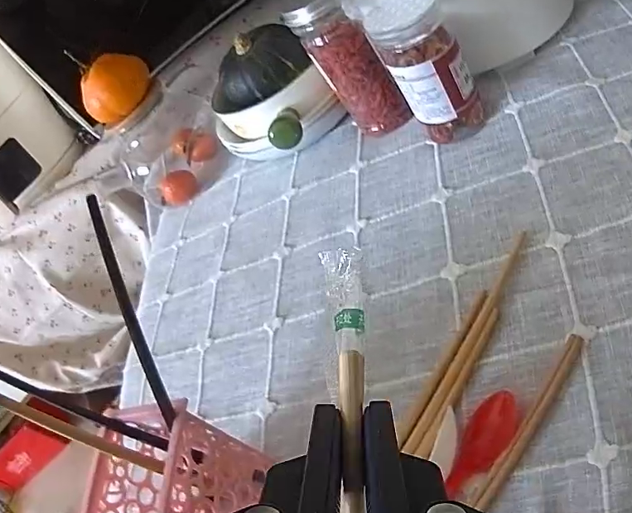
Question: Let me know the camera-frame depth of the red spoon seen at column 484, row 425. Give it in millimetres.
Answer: 246 mm, roughly.

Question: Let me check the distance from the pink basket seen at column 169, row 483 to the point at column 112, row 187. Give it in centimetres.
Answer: Best guess: 50.5 cm.

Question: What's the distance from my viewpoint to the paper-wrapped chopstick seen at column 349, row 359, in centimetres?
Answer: Around 12.2 cm.

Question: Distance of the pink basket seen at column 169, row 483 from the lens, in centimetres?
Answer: 22.3 cm, roughly.

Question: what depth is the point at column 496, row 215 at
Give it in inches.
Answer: Roughly 13.1 in.

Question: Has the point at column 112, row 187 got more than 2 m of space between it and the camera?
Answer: no

